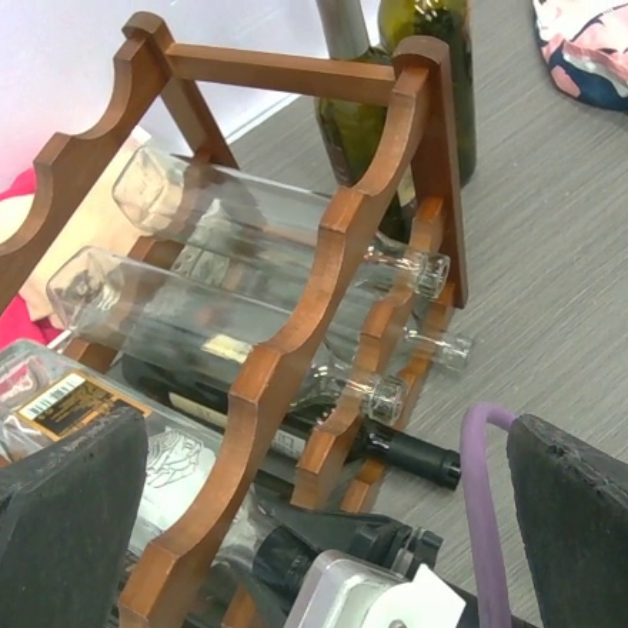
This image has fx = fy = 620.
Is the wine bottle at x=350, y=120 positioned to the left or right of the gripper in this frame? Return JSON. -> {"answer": "right"}
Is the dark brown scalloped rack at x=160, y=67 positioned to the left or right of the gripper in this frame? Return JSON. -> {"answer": "left"}
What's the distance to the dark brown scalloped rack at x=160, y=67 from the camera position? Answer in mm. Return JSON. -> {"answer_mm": 433}
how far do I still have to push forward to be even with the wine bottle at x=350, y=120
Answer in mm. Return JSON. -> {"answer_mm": 332}
